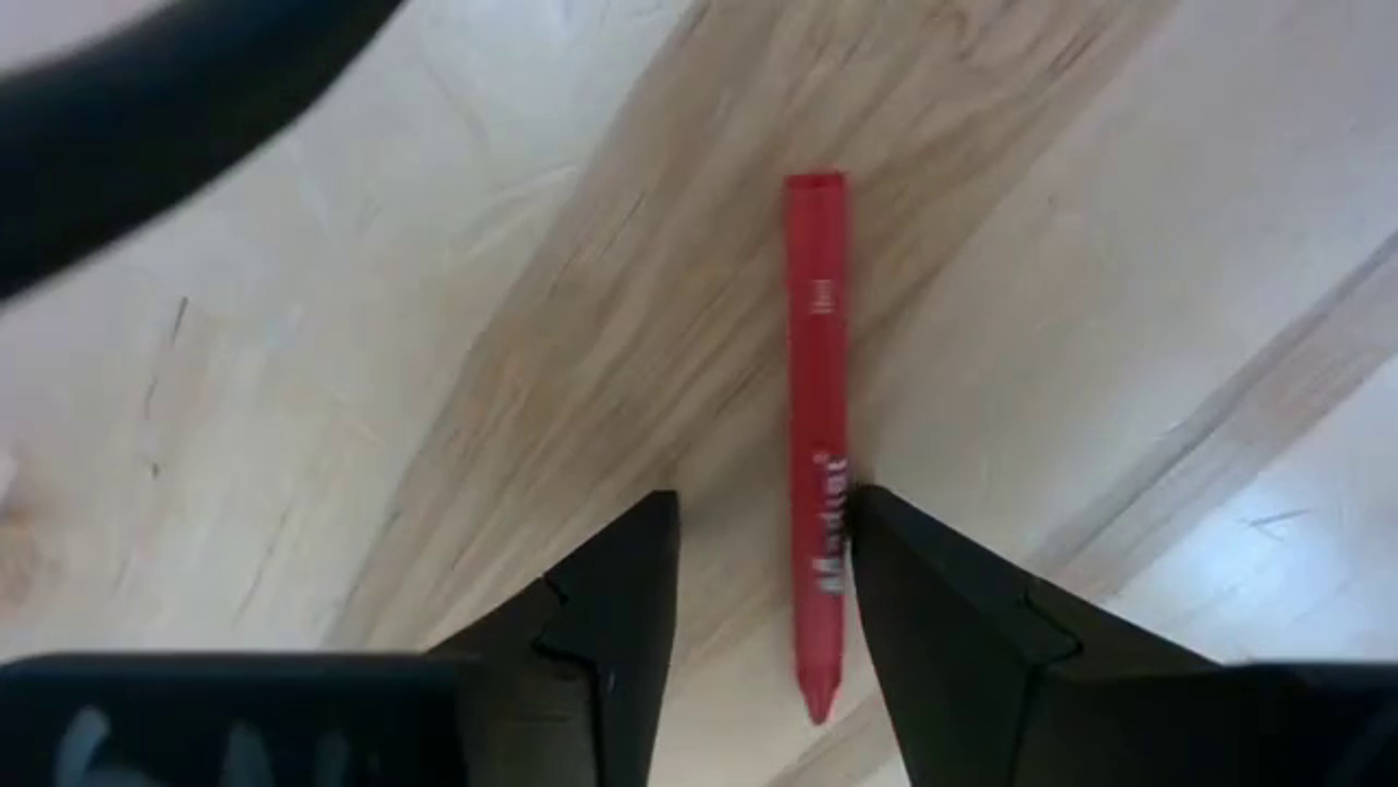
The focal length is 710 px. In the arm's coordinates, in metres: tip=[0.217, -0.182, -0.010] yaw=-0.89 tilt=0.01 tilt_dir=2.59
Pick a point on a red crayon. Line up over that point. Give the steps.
Red crayon: at (815, 438)
Where the gripper would land: (768, 515)
Offset right in the image: about 0.005 m
Offset up in the image: about 0.016 m
Image right, in the arm's axes = (cos(yaw), sin(yaw)) = (cos(-0.89), sin(-0.89)) = (0.629, -0.777)
Image up, in the arm's axes = (-sin(yaw), cos(yaw)) = (0.777, 0.629)
Move = offset right * image right + offset up * image up = 0.005 * (0.629, -0.777) + 0.016 * (0.777, 0.629) = (0.016, 0.006) m
Target = tip + move = (0.217, -0.182) + (0.016, 0.006) = (0.233, -0.176) m
Distance to move = sqrt(0.016^2 + 0.006^2) = 0.017 m
Already lined up (within 0.02 m)? 0.017 < 0.02, so yes
